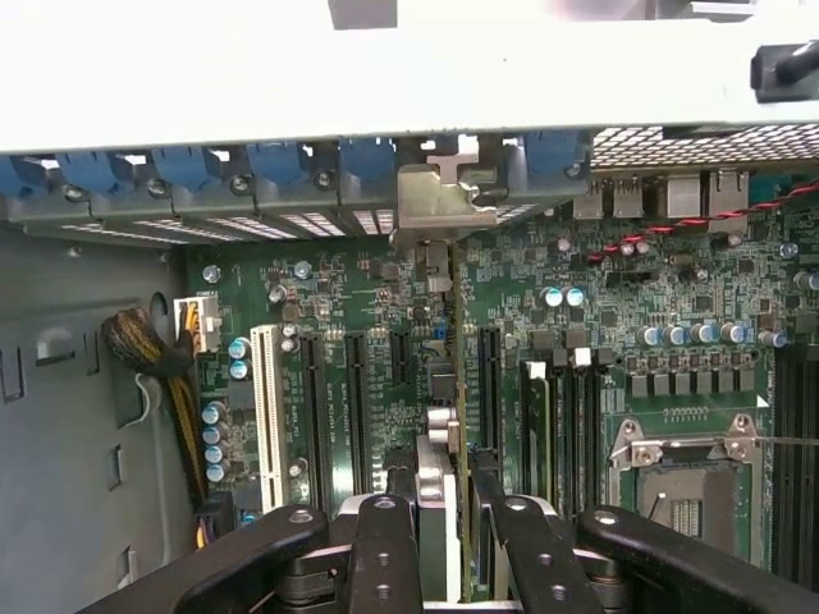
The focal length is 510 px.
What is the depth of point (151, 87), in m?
0.080
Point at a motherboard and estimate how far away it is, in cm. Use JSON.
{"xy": [623, 342], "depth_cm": 23.7}
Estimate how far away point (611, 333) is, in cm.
23.7
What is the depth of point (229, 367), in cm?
23.1
